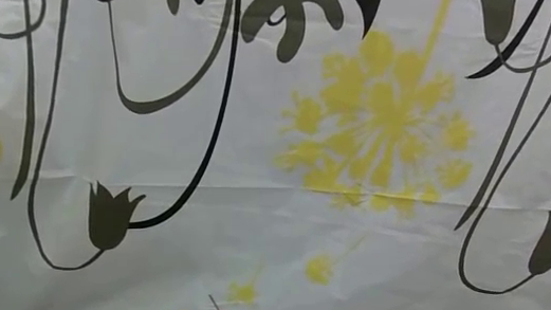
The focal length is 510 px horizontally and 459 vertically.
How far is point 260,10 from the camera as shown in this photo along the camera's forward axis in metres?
0.59

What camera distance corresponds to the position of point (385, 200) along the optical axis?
2.160ft

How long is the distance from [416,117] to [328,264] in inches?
9.66

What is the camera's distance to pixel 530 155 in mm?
617

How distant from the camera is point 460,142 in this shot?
625mm

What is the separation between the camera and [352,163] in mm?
649

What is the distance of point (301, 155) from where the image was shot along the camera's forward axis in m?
0.65

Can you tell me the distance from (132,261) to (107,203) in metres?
0.11

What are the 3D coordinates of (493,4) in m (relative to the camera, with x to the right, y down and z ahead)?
(0.244, -0.184, 0.590)

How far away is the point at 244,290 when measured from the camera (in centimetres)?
70.5

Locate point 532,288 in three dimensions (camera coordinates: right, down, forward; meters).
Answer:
(0.373, 0.211, 0.679)

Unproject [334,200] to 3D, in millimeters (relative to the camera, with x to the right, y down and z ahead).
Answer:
(78, 67, 663)

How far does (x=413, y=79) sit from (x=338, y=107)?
0.10 metres

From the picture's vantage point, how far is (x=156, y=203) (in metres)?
0.65

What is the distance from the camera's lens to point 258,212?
26.51 inches
